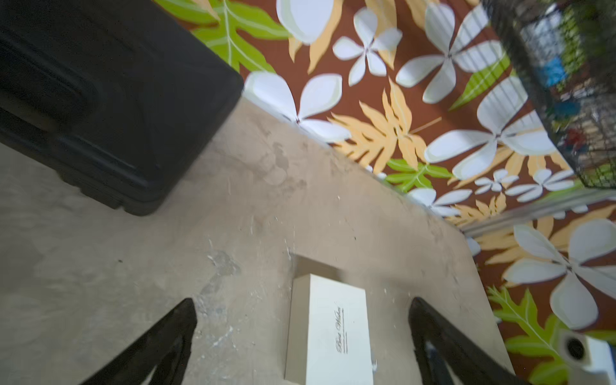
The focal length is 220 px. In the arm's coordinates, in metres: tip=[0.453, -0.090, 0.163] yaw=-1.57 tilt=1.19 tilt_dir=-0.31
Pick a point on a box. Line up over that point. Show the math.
Box: at (337, 333)
Where the gripper would land: (206, 332)
Offset right in the image ≈ 0.126 m
Offset up in the image ≈ 0.002 m
Image right, in the arm's axes = (cos(yaw), sin(yaw)) = (cos(-1.57), sin(-1.57)) = (0.001, -1.000)
Image up, in the arm's axes = (-sin(yaw), cos(yaw)) = (1.000, 0.001)
Move = offset right × image right + offset up × image up = 0.126 × (0.001, -1.000) + 0.002 × (1.000, 0.001) = (0.002, -0.126) m
New position = tip + move = (0.453, -0.090) + (0.002, -0.126) = (0.455, -0.216) m
Length of the move = √(0.002² + (-0.126)²) = 0.126 m
Lined up already (within 0.02 m)? 0.126 ≥ 0.02, so no
